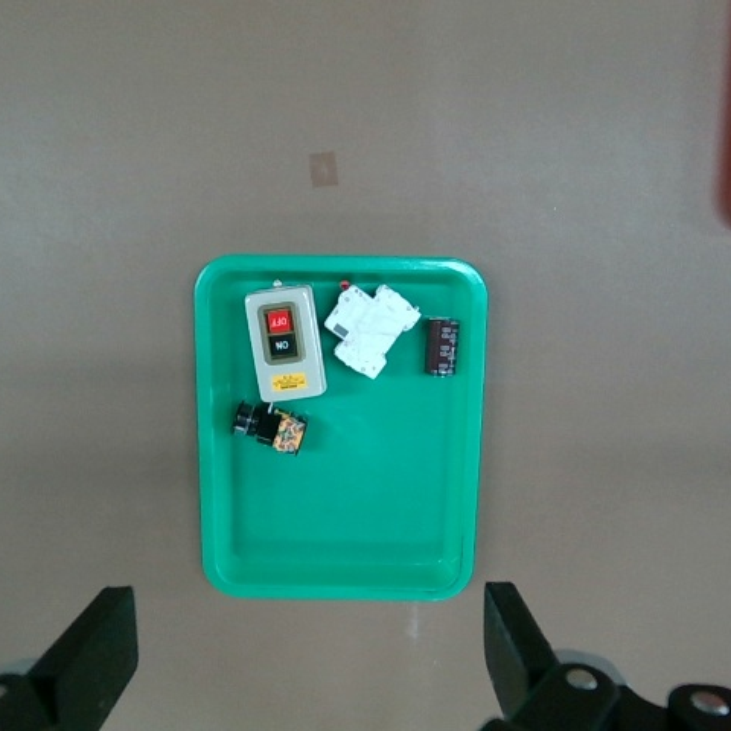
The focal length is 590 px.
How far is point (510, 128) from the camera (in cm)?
52.9
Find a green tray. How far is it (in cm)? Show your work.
Location: (367, 517)
Endpoints: (337, 597), (341, 256)
Apparent size = sqrt((341 - 337)^2 + (597 - 256)^2) = 341 px
Physical size ≈ 32.9 cm
Depth = focal length * physical size / apparent size = 590 * 32.9 / 341 = 56.9 cm
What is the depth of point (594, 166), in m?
0.535
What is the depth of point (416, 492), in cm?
58.8
